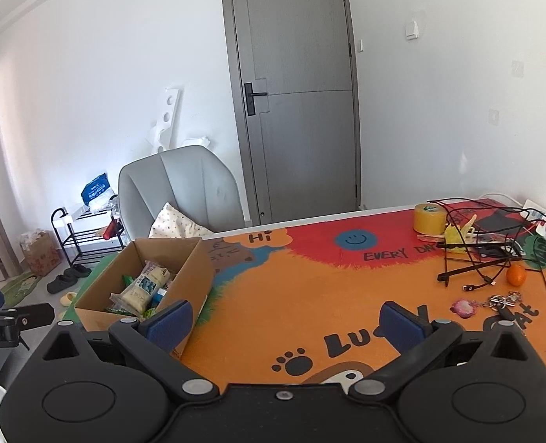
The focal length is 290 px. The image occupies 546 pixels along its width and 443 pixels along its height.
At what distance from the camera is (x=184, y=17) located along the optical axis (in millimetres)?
1611

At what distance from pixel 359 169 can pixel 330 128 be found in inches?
15.74

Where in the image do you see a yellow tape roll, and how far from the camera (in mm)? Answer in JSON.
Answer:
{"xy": [428, 217], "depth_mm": 596}

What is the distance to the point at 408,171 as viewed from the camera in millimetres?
1420

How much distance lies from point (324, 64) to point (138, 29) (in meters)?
1.371

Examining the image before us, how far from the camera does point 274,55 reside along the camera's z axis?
5.893 ft

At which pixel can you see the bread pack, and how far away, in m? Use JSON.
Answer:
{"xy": [144, 287], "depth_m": 0.431}

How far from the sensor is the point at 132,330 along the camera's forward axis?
0.082 m

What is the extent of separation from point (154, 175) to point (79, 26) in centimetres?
174.1

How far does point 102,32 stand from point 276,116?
1.521 m

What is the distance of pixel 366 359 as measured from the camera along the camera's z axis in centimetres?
34.8

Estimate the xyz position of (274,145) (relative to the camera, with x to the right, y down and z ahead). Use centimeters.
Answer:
(0.6, -54.8, 207.2)

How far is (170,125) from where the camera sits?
184.6 centimetres

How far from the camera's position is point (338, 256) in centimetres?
58.5

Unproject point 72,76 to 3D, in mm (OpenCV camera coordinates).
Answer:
(-1556, -1134, 1662)

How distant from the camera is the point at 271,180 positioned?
218.4 centimetres

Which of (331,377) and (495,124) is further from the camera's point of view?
(495,124)

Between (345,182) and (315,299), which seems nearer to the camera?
(315,299)

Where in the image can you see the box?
(118, 283)

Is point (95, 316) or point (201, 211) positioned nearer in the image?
point (95, 316)
